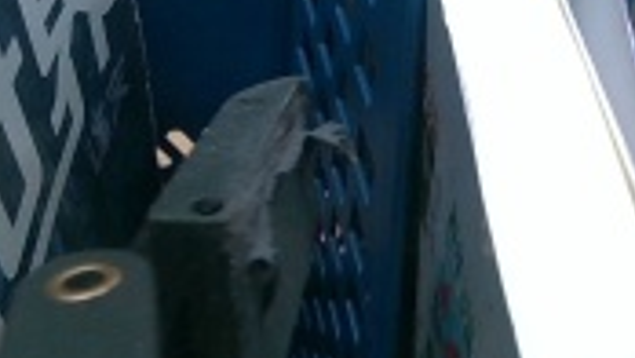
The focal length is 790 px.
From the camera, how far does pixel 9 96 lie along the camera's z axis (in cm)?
12.0

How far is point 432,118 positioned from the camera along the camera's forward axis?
0.403ft

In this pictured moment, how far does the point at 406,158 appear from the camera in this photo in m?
0.134

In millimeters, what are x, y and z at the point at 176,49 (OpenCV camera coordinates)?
(-38, -37, 225)

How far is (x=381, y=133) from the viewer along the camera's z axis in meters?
0.141

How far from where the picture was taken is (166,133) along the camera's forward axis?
0.825 ft

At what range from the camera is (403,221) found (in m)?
0.139

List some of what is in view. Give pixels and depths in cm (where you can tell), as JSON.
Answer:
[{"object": "white-paged magazine", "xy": [560, 257]}, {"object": "perforated blue divider", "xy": [352, 20], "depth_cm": 15.5}]

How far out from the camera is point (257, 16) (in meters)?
0.221

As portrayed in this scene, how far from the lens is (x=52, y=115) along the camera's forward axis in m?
0.139

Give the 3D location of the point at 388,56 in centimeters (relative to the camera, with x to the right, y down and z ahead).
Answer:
(1.2, -2.1, 13.1)
